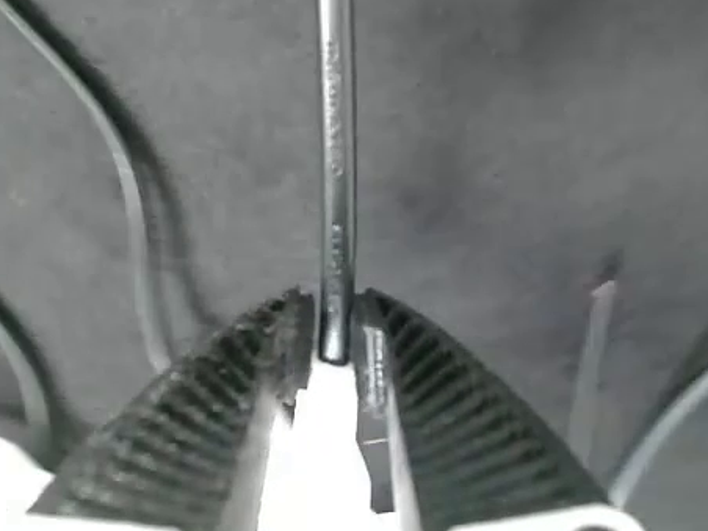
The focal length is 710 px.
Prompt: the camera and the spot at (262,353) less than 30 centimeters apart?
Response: Yes.

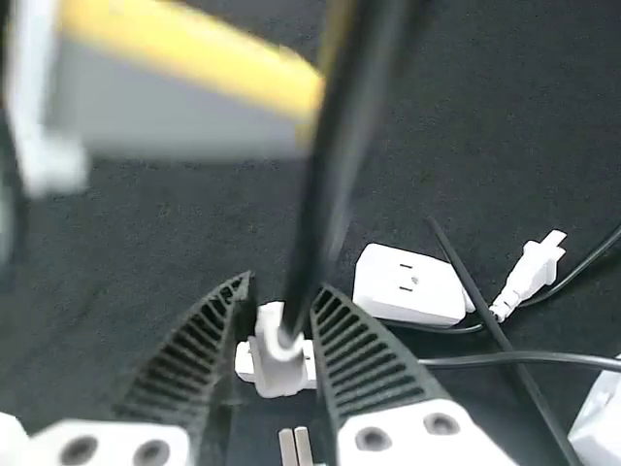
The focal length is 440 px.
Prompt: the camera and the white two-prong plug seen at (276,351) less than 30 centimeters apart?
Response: Yes.

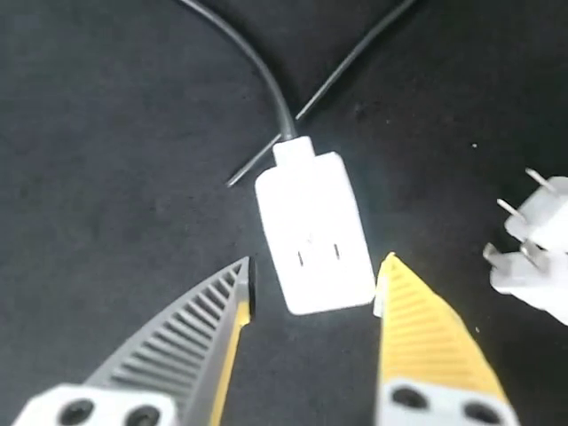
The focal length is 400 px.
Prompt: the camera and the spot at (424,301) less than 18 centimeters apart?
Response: Yes.

